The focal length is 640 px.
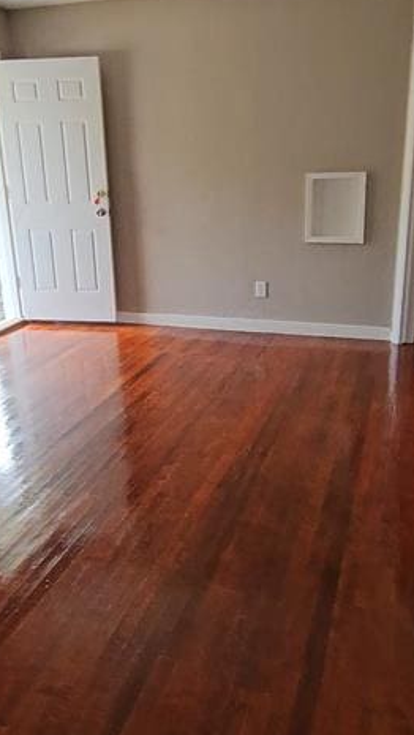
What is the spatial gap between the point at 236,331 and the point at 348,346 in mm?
938

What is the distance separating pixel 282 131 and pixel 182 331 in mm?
1712

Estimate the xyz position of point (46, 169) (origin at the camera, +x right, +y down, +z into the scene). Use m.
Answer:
(-1.30, -1.60, 5.15)

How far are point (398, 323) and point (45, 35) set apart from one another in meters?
3.56

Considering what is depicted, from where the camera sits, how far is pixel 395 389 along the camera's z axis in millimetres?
3952

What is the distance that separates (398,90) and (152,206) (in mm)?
2005

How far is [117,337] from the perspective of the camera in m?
5.17

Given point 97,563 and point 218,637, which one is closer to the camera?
point 218,637

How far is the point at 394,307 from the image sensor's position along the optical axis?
477cm

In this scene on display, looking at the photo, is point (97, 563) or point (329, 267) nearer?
point (97, 563)

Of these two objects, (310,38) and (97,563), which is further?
(310,38)

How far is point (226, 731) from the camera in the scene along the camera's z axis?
5.67 ft

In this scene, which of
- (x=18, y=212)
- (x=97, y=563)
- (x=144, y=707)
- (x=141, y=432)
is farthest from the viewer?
(x=18, y=212)

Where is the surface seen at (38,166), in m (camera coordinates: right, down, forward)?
(-1.37, -1.63, 5.16)

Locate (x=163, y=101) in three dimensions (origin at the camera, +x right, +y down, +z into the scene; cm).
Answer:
(-33, -203, 488)

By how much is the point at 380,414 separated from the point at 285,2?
2.93 metres

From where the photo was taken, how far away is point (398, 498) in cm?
278

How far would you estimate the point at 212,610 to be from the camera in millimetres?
2155

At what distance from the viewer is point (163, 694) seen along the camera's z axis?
1.84 metres

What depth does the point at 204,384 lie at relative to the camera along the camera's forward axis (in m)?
4.10

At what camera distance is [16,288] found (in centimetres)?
557

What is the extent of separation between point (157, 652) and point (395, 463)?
1548mm

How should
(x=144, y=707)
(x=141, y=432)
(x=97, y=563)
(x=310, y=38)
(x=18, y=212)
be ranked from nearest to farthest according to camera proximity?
(x=144, y=707) → (x=97, y=563) → (x=141, y=432) → (x=310, y=38) → (x=18, y=212)
